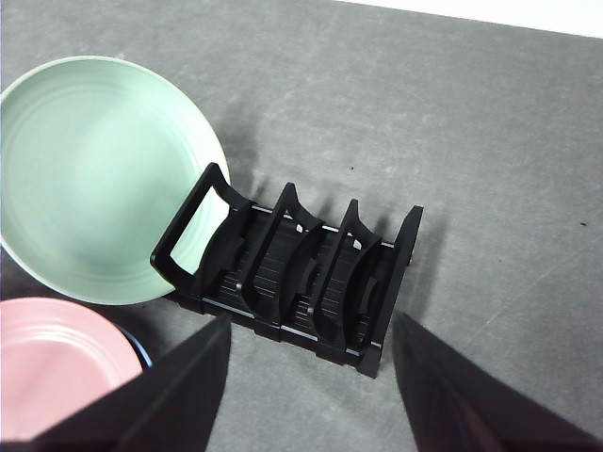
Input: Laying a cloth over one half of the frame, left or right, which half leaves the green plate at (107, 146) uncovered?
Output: right
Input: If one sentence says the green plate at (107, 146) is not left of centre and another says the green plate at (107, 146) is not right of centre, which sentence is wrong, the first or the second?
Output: the first
